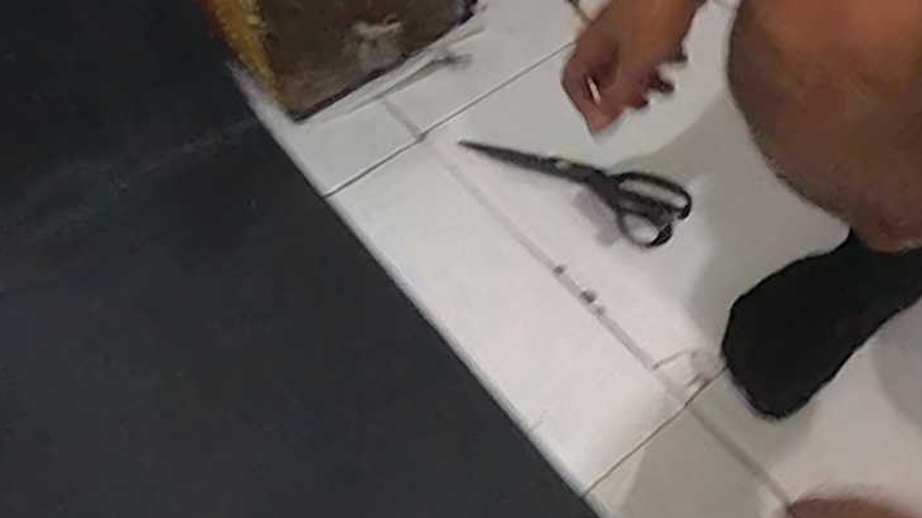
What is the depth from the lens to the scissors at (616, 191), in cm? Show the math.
Opposite edges: (464, 140), (657, 249)
Actual size across the view ≈ 22.6 cm
Size in the image = √((657 - 464)² + (249 - 140)²) = 222 px
Focal length ≈ 770 px
Distance = focal length × actual size / size in the image = 770 × 22.6 / 222 = 78.4 cm
